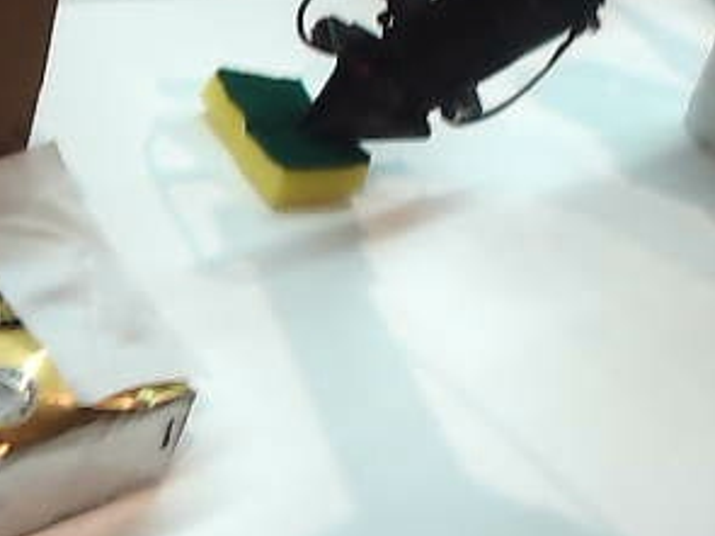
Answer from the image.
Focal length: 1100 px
[INFO] the surface at x=61, y=495 depth: 422 millimetres
[INFO] camera range to the sponge near x=284, y=144: 662 millimetres
[INFO] distance to the surface at x=667, y=81 minus distance to the surface at x=95, y=386: 672 millimetres
[INFO] the surface at x=98, y=420 distance from viewpoint: 408 millimetres
